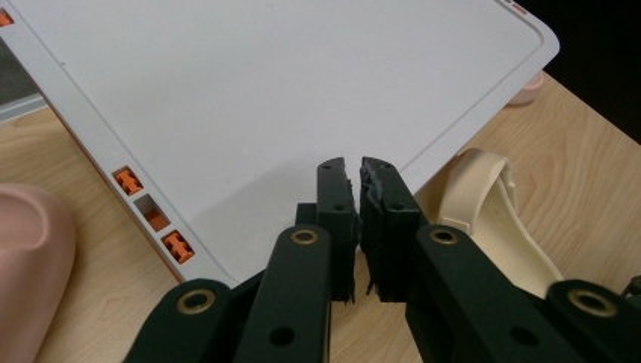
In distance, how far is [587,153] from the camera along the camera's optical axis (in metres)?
0.42

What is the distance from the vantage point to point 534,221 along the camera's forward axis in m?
0.35

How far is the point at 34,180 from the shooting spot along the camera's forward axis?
25.9cm

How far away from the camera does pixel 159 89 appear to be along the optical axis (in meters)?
0.12

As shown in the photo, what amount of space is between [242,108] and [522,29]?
176mm

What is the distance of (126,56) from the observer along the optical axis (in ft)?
0.40

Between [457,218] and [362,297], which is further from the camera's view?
[362,297]

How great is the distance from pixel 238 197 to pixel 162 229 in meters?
0.02

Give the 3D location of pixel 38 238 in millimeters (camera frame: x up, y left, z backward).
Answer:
(-36, 180, -208)

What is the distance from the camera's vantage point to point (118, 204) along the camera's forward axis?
26.5cm

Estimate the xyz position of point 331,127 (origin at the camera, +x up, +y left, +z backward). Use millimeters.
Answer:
(21, -4, -128)

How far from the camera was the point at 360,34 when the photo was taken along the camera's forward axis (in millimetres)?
158

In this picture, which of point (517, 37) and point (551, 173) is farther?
point (551, 173)

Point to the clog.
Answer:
(492, 220)

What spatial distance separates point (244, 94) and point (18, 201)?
0.641 ft

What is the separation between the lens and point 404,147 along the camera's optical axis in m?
0.13

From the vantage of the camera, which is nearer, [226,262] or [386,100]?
[226,262]
